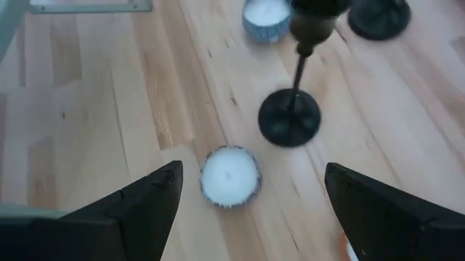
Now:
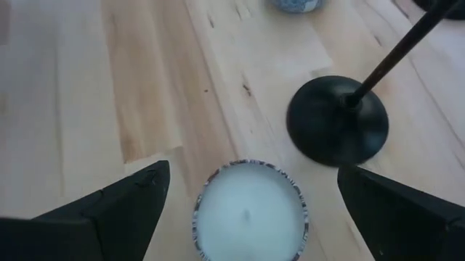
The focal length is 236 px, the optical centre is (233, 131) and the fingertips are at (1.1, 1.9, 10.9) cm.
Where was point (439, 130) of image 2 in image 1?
[356, 120]
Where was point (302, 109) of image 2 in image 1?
[267, 112]
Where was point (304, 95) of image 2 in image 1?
[268, 102]
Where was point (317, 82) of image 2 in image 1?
[277, 93]
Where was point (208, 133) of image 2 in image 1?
[209, 130]
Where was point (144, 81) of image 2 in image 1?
[168, 98]
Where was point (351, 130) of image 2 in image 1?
[296, 123]
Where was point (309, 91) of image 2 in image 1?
[271, 100]
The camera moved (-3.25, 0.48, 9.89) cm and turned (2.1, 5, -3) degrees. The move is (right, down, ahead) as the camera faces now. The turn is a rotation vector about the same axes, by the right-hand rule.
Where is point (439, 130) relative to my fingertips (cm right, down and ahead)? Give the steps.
Match in image 1: (356, 120)
Lens distortion: small
With the camera's turn undone = (356, 120) rotated by (-2.1, -5, 3) degrees = (331, 135)
Shift in x = 331 − 439 = -108 px
Pixels from centre = 331 − 233 = 98 px
Depth = (focal length × move right − pixels from centre × move ahead) / shift = (236 × (-3.25) − 98 × 9.89) / (-108) = (-767 − 969.22) / (-108) = -1736.22 / (-108) = 16.1 cm
Right of the camera ≈ 14.3 cm
Down from the camera ≈ -0.1 cm
From the fingertips = (right, down, depth) − fingertips = (14.3, -0.1, 16.1) − (1.1, 1.9, 10.9) = (13.2, -2.0, 5.2) cm
Between the fingers? no
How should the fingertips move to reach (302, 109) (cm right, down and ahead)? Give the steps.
Match in image 1: (267, 112)
Lens distortion: small
With the camera's turn undone = (267, 112) rotated by (-2.1, -5, 3) degrees = (247, 122)
Shift in x = 247 − 302 = -55 px
Pixels from centre = 247 − 233 = 14 px
Depth = (focal length × move right − pixels from centre × move ahead) / shift = (236 × (-3.25) − 14 × 9.89) / (-55) = (-767 − 138.46) / (-55) = -905.46 / (-55) = 16.5 cm
Right of the camera = (x − centre x) × depth / focal length = (302 − 233) × 16.5 / 236 = 4.8 cm
Down from the camera = (y − centre y) × depth / focal length = (109 − 131) × 16.5 / 236 = -1.5 cm
From the fingertips = (right, down, depth) − fingertips = (4.8, -1.5, 16.5) − (1.1, 1.9, 10.9) = (3.7, -3.4, 5.6) cm
Between the fingers? no
